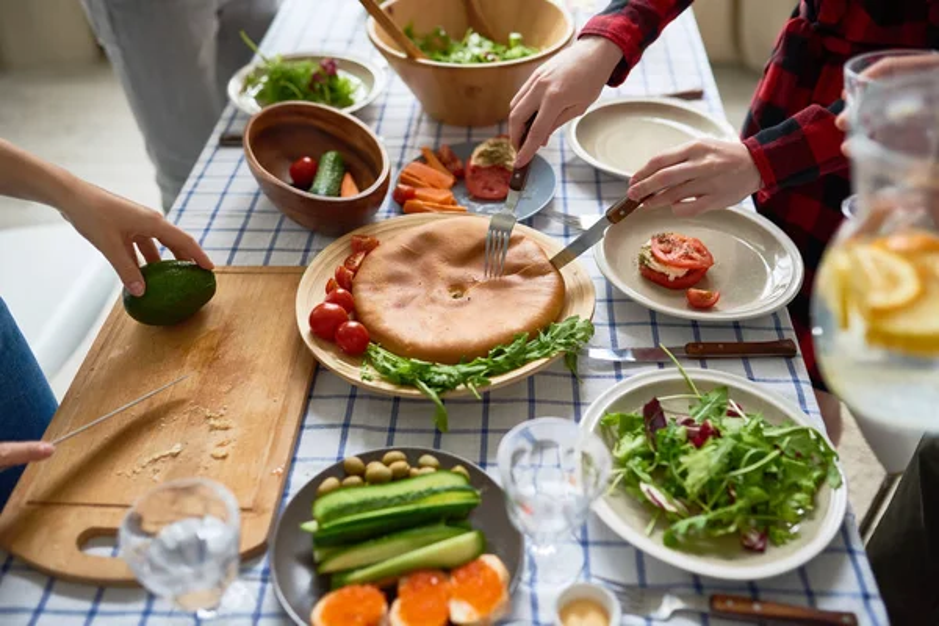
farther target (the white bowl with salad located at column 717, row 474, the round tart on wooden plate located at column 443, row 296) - the round tart on wooden plate
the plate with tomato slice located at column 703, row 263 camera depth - 1.40 m
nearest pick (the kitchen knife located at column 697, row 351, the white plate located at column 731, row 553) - the white plate
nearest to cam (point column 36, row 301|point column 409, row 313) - point column 409, row 313
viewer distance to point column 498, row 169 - 1.58 m
